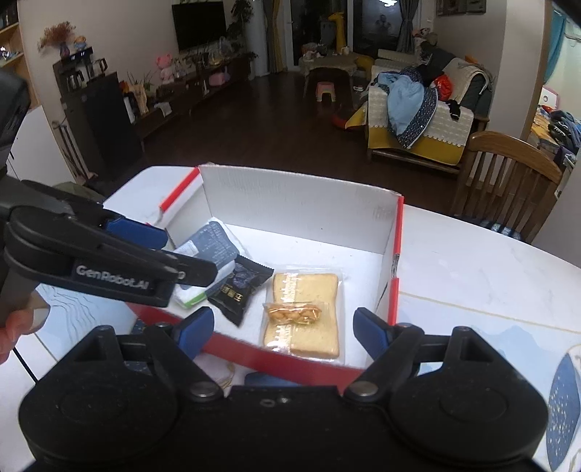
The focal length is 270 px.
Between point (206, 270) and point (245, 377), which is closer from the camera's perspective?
point (206, 270)

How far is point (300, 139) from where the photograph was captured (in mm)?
2113

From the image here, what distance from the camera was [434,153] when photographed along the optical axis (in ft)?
4.923

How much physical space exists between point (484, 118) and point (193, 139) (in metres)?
2.386

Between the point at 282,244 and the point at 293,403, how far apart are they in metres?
0.342

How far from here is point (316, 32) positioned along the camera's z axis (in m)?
3.314

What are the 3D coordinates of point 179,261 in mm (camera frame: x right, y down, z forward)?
(-58, 7, 141)

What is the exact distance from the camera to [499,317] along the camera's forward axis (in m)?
0.282

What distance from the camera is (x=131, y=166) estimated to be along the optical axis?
6.877ft

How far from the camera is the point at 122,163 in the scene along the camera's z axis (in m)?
2.004

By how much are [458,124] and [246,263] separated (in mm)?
1658

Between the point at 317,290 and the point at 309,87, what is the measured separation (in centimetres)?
332.8

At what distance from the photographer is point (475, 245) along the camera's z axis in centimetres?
36.9

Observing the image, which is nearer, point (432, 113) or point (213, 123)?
point (432, 113)

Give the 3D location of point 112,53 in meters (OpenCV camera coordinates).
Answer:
(-1.647, -1.866, 1.665)

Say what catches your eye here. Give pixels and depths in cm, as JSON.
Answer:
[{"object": "small twisted-snack packet", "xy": [292, 312], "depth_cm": 27.2}, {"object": "wrapped bread slice", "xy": [309, 287], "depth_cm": 31.5}, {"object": "black snack packet", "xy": [238, 287], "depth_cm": 31.4}, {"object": "blue-grey packet", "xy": [214, 251], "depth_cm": 33.2}]

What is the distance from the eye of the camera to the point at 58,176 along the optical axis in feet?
4.639

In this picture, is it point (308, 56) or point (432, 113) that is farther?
point (308, 56)
